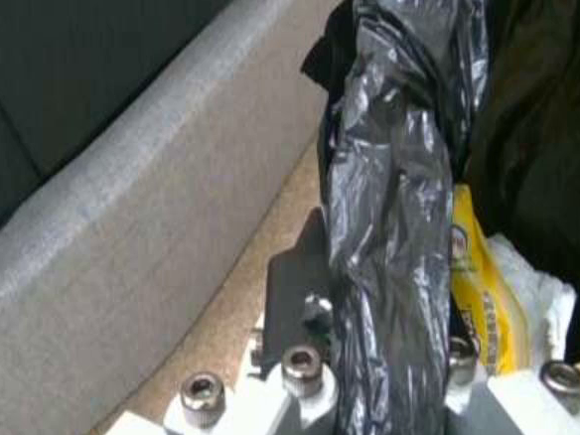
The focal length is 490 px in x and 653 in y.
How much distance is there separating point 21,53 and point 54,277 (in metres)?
0.120

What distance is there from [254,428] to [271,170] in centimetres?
46.9

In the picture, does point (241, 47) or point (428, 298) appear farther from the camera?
point (241, 47)

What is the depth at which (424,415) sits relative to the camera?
9.7 cm

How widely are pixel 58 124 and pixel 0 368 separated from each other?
0.149 m

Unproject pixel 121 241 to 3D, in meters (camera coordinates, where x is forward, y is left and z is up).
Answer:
(0.386, 0.135, -0.015)

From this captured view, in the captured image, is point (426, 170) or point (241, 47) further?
point (241, 47)

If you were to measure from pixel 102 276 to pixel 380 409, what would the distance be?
336mm

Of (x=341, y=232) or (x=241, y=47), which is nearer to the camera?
(x=341, y=232)

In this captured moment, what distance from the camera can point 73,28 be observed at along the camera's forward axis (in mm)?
327

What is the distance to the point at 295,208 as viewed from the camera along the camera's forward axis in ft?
1.923

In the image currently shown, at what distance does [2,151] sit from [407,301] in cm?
30.9

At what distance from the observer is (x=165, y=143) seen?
15.18 inches

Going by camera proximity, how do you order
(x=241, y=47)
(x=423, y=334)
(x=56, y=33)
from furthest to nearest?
(x=241, y=47) → (x=56, y=33) → (x=423, y=334)

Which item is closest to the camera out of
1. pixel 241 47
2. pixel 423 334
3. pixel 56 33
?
pixel 423 334

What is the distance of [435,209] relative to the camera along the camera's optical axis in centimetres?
10.9

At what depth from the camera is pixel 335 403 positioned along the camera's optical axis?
3.87 inches

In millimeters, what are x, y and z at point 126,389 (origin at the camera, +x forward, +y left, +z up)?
(504, 174, -138)

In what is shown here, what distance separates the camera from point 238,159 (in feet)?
1.571

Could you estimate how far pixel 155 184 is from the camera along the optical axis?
0.390 metres

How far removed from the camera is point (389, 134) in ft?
0.381

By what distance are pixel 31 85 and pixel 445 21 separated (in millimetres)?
289

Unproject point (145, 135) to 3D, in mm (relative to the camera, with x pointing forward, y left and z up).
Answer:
(381, 114, 48)
